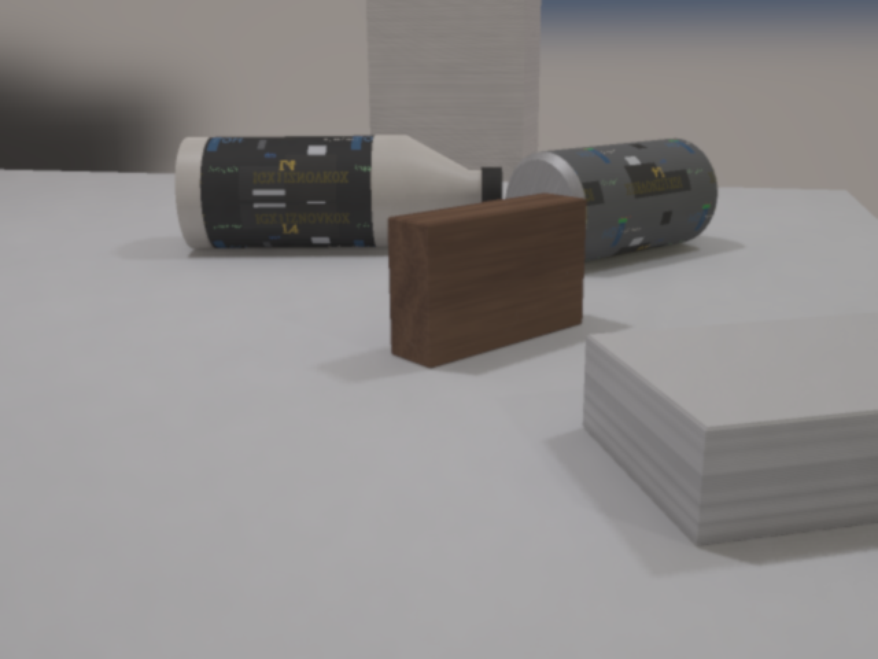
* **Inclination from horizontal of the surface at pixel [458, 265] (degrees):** 90
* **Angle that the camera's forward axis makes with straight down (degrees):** 73
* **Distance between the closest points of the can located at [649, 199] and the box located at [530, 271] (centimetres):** 8
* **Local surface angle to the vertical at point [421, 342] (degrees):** 0
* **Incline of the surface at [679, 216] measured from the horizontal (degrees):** 76
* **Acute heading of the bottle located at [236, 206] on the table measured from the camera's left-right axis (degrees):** 1
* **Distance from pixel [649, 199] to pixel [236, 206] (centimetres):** 24
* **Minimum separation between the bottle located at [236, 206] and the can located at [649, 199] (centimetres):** 2
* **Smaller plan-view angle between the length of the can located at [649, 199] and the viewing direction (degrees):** 53
